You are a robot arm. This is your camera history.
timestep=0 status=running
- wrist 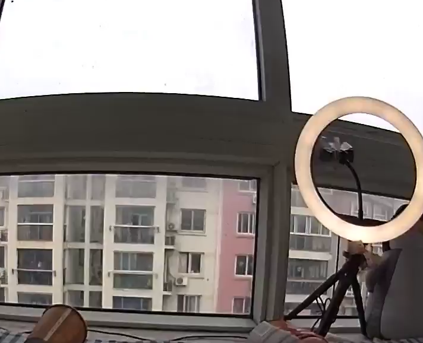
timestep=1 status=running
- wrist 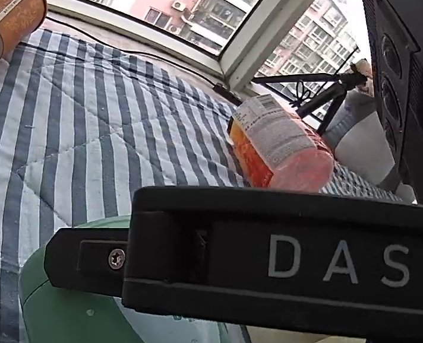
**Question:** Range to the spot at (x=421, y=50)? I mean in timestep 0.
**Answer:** The camera is 0.890 m from the spot at (x=421, y=50).

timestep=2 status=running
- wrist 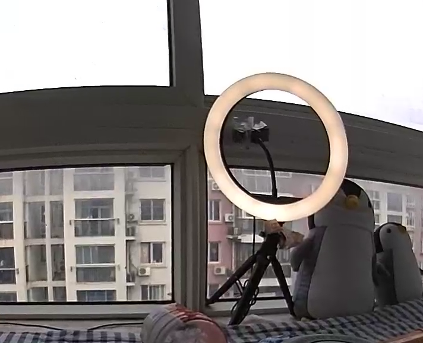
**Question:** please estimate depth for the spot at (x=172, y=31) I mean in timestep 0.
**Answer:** Estimated at 0.756 m.

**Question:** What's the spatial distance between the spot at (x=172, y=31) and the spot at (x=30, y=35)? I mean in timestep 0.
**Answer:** Close to 0.308 m.

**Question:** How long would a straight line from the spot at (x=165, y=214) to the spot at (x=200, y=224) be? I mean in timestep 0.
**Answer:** approx 0.074 m

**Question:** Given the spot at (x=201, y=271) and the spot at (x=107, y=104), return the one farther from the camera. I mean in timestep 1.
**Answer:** The spot at (x=107, y=104) is farther.

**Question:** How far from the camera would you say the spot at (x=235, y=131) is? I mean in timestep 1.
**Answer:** 0.392 m from the camera.

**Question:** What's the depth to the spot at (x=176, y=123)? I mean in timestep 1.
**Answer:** Approximately 0.377 m.

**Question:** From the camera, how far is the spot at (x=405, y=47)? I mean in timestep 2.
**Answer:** Around 0.985 m.

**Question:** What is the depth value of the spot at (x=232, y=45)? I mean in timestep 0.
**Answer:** Looks like 0.769 m.

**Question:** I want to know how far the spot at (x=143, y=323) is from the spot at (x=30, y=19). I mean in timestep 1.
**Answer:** Roughly 0.308 m in a straight line.

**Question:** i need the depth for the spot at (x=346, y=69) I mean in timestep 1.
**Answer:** Around 0.589 m.

